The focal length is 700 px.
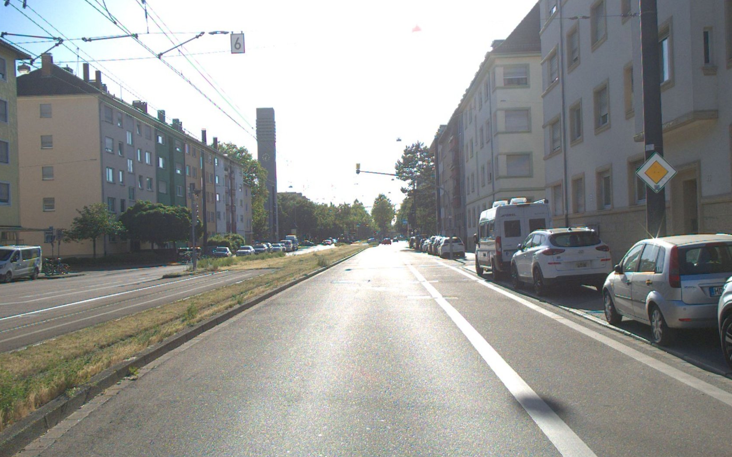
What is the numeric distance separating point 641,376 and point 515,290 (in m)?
12.9

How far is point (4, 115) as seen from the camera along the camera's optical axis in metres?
50.0

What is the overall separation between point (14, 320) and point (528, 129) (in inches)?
1655

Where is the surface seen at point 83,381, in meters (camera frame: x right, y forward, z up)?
(-2.79, 7.00, -1.44)

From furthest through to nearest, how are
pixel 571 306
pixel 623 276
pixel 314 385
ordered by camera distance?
pixel 571 306, pixel 623 276, pixel 314 385

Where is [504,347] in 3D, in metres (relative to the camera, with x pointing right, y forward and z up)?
(1.95, 9.89, -1.61)

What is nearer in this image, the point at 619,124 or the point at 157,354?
the point at 157,354

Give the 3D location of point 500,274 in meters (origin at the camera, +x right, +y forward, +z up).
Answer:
(4.63, 24.21, -1.51)

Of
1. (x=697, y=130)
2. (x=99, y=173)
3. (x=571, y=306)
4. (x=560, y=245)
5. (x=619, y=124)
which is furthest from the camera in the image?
(x=99, y=173)

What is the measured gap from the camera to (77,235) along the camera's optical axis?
204 feet

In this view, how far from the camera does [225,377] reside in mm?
7782

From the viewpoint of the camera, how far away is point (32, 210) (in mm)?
66420

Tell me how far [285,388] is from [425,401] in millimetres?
1476

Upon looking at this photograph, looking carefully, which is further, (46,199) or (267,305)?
(46,199)

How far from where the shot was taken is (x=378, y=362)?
28.5 feet

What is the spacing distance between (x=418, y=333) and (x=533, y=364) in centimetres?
307

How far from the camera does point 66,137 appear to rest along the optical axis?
67.0m

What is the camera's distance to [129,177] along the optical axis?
73.7 meters

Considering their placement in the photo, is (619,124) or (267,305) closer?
(267,305)

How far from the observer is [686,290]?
9.43 m

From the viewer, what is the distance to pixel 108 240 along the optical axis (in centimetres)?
6774

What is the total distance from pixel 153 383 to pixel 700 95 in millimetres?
15540

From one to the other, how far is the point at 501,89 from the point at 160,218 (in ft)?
114
